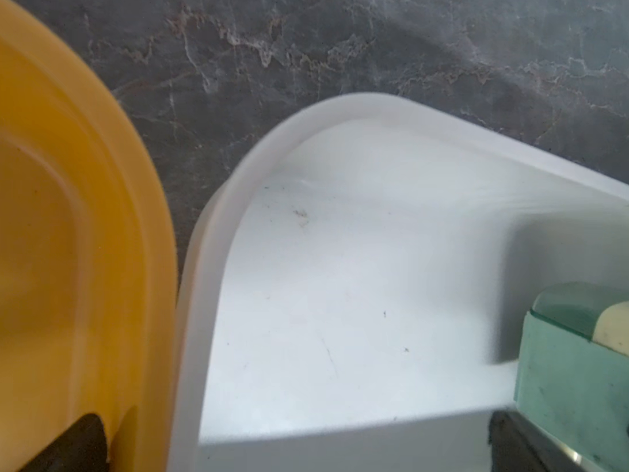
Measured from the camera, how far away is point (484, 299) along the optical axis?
0.714 ft

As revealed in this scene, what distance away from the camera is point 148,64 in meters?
0.12

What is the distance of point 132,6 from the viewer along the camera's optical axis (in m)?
0.12

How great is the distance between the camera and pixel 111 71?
0.12m

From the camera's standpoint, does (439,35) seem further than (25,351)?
Yes

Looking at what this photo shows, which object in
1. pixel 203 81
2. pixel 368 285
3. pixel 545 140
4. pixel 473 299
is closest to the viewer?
pixel 203 81

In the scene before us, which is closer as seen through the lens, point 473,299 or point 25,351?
point 25,351

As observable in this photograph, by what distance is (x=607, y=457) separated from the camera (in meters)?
0.17

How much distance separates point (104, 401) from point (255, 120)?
102 mm

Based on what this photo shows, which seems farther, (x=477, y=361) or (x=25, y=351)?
(x=477, y=361)

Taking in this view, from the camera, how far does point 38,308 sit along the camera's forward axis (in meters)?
0.11

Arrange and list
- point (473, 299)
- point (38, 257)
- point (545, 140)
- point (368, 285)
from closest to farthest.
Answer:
point (38, 257)
point (368, 285)
point (473, 299)
point (545, 140)

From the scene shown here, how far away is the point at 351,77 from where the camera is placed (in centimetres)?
16.6

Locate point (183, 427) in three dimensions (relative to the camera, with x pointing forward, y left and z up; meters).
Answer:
(0.084, 0.029, -0.039)

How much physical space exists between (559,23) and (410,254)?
0.563ft

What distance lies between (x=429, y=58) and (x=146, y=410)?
182 millimetres

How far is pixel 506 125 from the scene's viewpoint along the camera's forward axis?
22.0 cm

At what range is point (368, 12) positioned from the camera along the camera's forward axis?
168 mm

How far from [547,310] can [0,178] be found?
0.746 feet

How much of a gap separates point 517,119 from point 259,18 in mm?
159

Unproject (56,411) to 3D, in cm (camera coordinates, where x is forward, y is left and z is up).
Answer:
(11.8, 8.1, -5.1)

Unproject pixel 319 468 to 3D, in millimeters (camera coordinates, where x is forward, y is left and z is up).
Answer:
(173, -1, -95)

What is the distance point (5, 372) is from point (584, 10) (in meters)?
0.34
